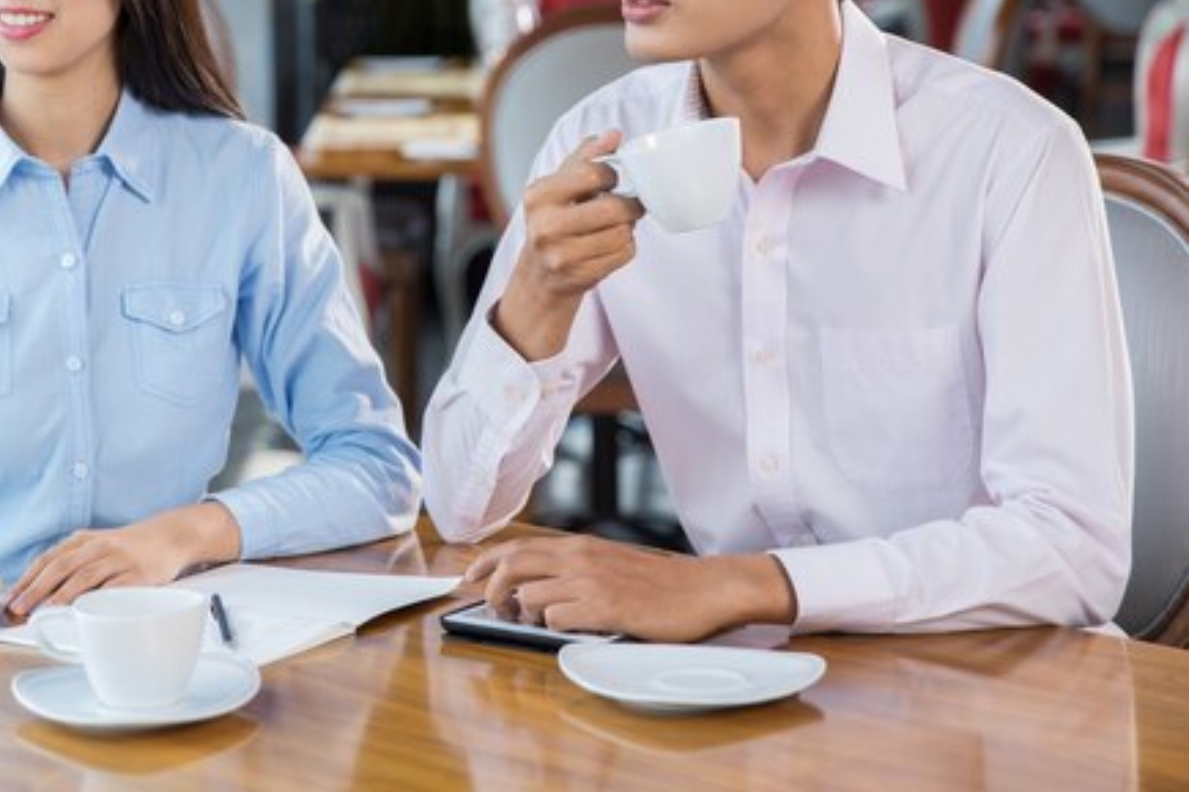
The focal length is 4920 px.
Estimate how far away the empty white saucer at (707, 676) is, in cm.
272.8
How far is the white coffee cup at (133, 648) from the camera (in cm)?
265.8
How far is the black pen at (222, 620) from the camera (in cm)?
285.2
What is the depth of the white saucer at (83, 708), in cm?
269.2
